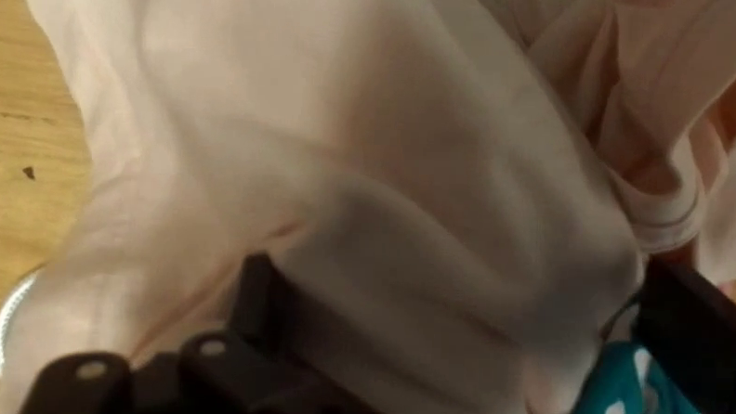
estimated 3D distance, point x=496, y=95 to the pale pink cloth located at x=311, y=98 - 4.0 cm
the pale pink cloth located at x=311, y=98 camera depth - 14.6 cm
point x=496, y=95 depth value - 14.6 cm
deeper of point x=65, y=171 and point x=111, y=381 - point x=65, y=171
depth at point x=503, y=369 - 14.8 cm
